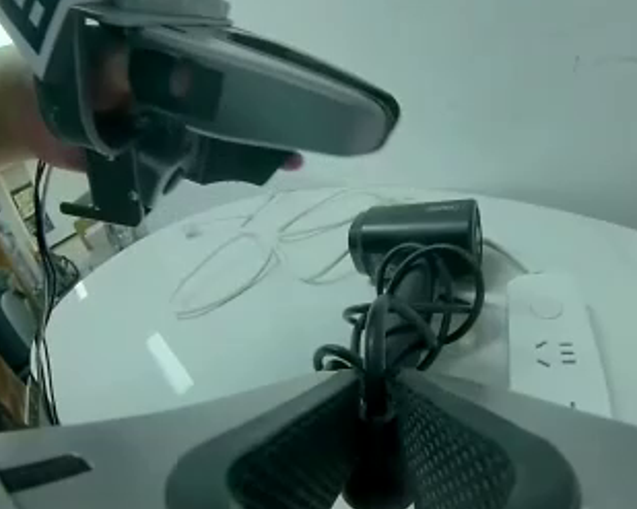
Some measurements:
Q: quick q: the point at [590, 347] under 30 centimeters from the cam?
A: yes
Q: Find which of the dryer seen at [419, 238] and the point at [442, 50] lies farther from the camera. Reply in plain English.
A: The point at [442, 50] lies farther out.
Q: What's the z-distance of the point at [605, 301] from the camera? Reply in plain English.
A: Close to 18.0 centimeters.
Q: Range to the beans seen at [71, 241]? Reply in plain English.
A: I'd need a view that shows the beans, and this one doesn't.
